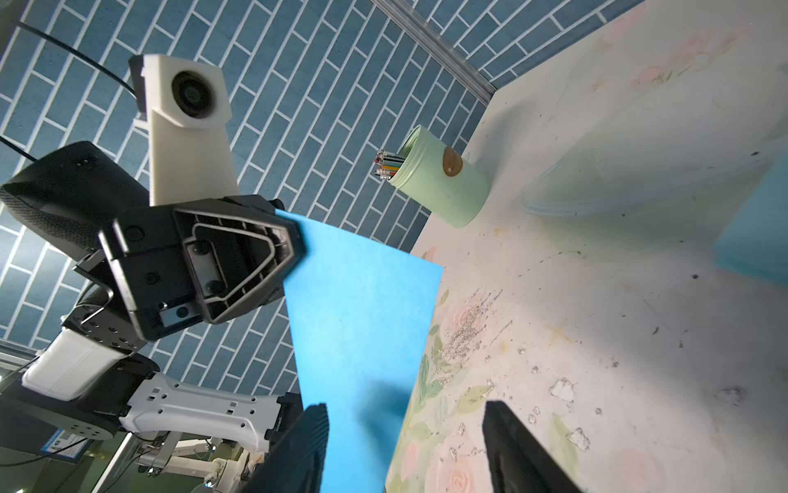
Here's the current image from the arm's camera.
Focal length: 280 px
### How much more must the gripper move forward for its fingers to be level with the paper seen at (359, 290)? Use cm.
4.1 cm

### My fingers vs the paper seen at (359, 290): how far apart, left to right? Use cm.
1.8 cm to the left

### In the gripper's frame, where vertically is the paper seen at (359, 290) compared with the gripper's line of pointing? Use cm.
2.0 cm up

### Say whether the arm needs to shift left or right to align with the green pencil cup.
Right

